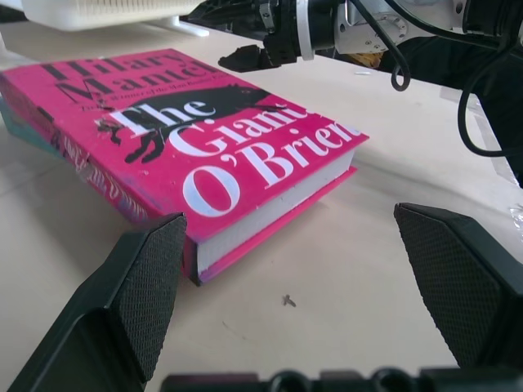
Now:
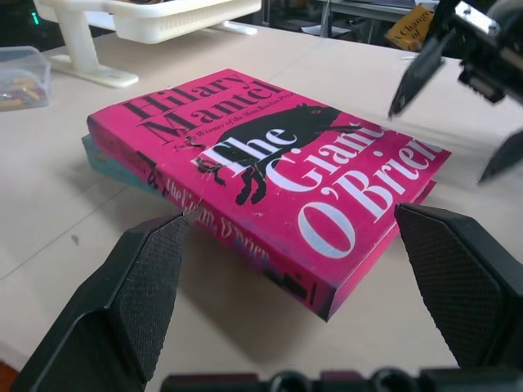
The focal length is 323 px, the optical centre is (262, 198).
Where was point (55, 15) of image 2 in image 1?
out of view
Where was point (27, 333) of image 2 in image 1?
out of view
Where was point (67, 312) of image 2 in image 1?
on the gripper
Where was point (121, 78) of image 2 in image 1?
hidden
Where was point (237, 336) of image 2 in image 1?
out of view
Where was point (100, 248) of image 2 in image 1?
out of view
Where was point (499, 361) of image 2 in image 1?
on the gripper
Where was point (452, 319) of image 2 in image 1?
on the gripper
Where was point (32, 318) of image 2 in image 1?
out of view
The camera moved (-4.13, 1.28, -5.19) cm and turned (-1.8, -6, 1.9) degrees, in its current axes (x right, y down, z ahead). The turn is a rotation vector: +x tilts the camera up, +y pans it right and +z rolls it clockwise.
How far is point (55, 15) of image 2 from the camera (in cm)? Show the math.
Match in image 1: out of view, so can't triangulate
Depth ~ 44.3 cm
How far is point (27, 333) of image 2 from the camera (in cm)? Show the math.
Match in image 1: out of view, so can't triangulate
Depth ~ 17.0 cm
